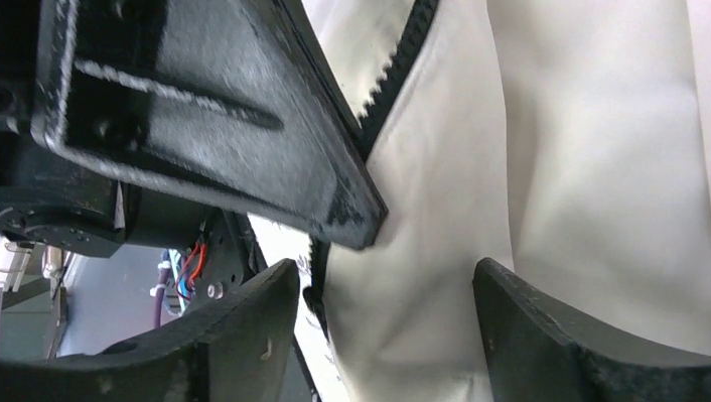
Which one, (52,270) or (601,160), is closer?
(601,160)

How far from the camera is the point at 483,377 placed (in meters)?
0.138

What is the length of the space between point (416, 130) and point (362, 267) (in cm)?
4.0

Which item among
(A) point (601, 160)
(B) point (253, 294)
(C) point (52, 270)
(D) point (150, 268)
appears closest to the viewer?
(B) point (253, 294)

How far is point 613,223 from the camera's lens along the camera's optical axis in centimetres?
14.2

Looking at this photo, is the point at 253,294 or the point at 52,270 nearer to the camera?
the point at 253,294

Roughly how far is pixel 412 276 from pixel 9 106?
109mm

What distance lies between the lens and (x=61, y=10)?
0.344 ft

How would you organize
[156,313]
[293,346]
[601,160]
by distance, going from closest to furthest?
[601,160]
[293,346]
[156,313]

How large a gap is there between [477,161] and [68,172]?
0.279 meters

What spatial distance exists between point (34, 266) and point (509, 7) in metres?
1.420

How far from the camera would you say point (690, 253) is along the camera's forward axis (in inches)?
4.86

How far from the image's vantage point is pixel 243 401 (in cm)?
9.5

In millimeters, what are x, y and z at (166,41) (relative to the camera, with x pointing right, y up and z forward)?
(-47, 40, 114)

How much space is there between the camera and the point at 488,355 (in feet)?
0.406

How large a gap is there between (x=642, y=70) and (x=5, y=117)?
0.617 feet

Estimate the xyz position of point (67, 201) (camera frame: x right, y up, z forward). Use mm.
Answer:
(-182, 0, 289)

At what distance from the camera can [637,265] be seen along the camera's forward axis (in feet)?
0.439

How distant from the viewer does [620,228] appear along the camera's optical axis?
140 mm

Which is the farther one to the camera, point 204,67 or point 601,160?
point 601,160

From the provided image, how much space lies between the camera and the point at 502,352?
0.361 ft

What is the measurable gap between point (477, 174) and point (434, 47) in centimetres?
4.1

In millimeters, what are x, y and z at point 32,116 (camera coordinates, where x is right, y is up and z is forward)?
(-81, 21, 115)
